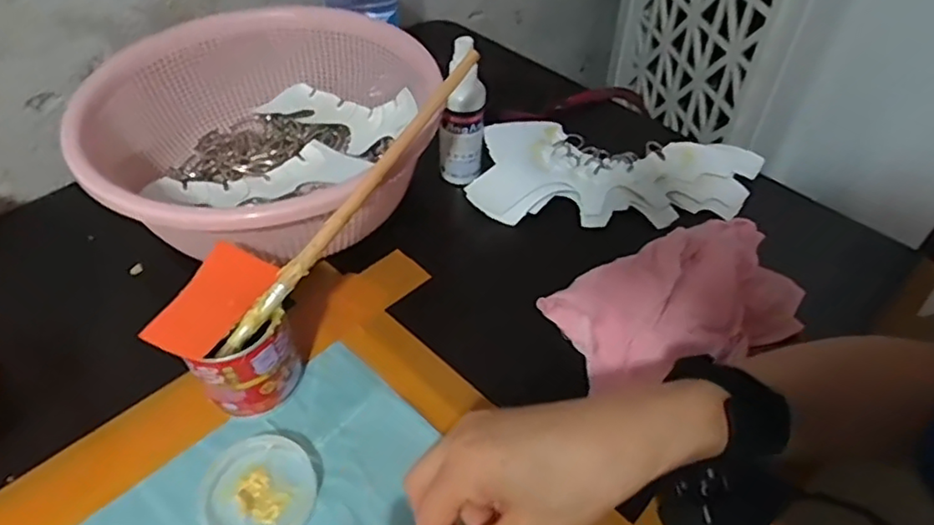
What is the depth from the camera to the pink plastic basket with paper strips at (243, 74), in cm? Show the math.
Edge pixels: (60, 130), (437, 130)
True span across the line of sight ≈ 32.3 cm
Apparent span = 437 − 60 = 377 px
Focal length ≈ 630 px
Depth = focal length × true span / apparent span = 630 × 32.3 / 377 = 54.0 cm
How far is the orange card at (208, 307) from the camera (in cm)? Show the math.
Edge pixels: (253, 254), (167, 352)
True span across the line of sight ≈ 8.0 cm
Apparent span = √((253 − 167)² + (352 − 254)²) = 130 px
Depth = focal length × true span / apparent span = 630 × 8.0 / 130 = 38.8 cm
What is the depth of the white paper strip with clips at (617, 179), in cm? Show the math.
Edge pixels: (472, 181), (749, 194)
True span across the line of sight ≈ 24.7 cm
Apparent span = √((749 − 472)² + (194 − 181)²) = 277 px
Depth = focal length × true span / apparent span = 630 × 24.7 / 277 = 56.2 cm
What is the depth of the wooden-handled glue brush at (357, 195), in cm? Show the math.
Edge pixels: (478, 51), (222, 357)
True span across the line of sight ≈ 25.6 cm
Apparent span = √((478 − 222)² + (357 − 51)²) = 399 px
Depth = focal length × true span / apparent span = 630 × 25.6 / 399 = 40.4 cm
